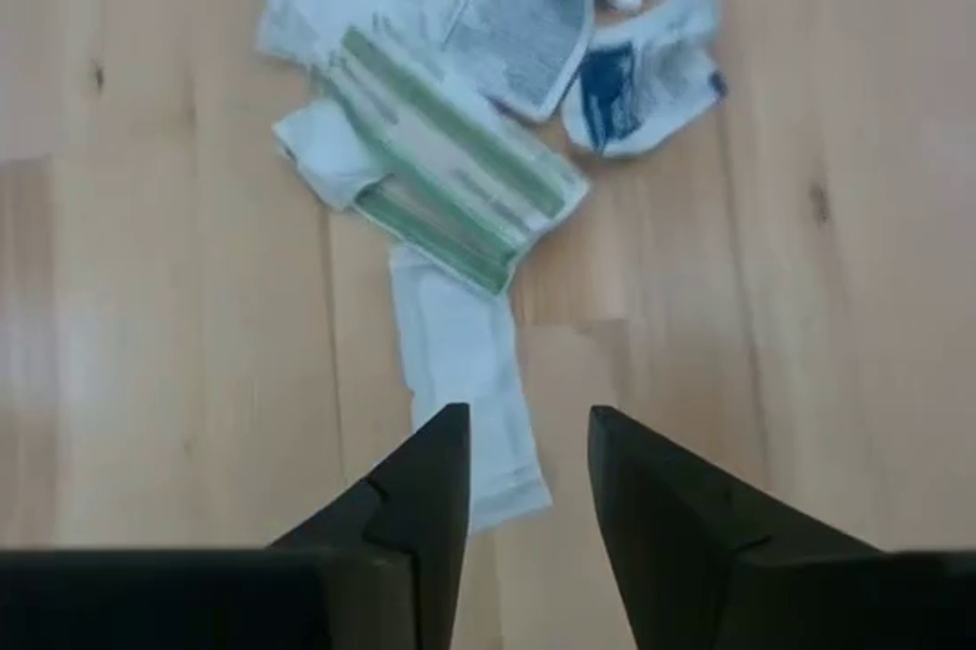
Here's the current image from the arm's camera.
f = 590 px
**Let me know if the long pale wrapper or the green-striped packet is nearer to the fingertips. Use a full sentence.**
Checking the long pale wrapper against the green-striped packet, the one nearer my gripper is the long pale wrapper.

